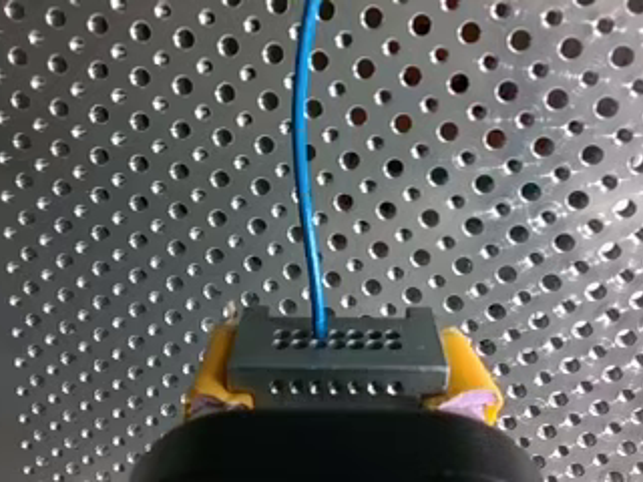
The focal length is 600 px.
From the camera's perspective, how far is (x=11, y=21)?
280 millimetres

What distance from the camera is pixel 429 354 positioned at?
4.51 inches

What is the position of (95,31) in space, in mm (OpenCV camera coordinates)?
(-100, -93, 274)

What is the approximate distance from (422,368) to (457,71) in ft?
0.572

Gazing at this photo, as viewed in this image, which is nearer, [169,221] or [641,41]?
[641,41]

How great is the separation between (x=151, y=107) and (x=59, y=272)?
0.351 feet

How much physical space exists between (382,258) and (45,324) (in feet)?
0.631

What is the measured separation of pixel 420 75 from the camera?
0.261 meters

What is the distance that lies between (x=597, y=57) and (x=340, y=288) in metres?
0.150

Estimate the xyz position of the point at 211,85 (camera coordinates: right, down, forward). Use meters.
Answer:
(-0.049, -0.070, 0.274)

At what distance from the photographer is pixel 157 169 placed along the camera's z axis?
292 mm

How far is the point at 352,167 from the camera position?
0.279 metres

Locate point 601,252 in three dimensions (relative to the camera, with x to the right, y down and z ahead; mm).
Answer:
(126, 5, 271)

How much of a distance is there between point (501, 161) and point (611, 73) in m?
0.054

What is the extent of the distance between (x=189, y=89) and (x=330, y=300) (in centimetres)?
12.0

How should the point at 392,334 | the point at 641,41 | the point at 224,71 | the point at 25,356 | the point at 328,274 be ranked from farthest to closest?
the point at 25,356
the point at 328,274
the point at 224,71
the point at 641,41
the point at 392,334

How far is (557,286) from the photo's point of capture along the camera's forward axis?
0.280 meters

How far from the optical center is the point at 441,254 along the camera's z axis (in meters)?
0.282

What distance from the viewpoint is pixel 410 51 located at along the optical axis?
254 millimetres

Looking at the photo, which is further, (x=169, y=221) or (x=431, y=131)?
(x=169, y=221)

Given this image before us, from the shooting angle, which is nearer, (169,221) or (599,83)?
(599,83)

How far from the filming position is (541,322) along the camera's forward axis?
0.288 metres

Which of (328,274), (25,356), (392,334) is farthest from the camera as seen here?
(25,356)
